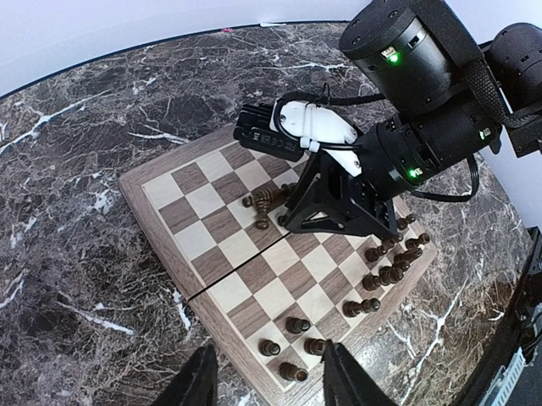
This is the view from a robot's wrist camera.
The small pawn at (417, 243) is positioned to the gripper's right.
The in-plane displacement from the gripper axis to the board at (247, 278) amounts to 1.8 cm to the left and 8.4 cm down.
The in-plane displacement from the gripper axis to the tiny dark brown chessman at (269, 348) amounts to 0.2 cm to the right and 11.9 cm down.
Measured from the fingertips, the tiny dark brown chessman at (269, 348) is 15.3 cm away.
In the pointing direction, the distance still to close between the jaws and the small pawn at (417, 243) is 21.1 cm.
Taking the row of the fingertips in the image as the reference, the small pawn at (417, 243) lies above it.
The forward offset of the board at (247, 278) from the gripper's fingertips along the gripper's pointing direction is 15.1 cm.
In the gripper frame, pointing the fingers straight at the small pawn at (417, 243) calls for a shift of 18.3 cm to the right and 8.6 cm down.
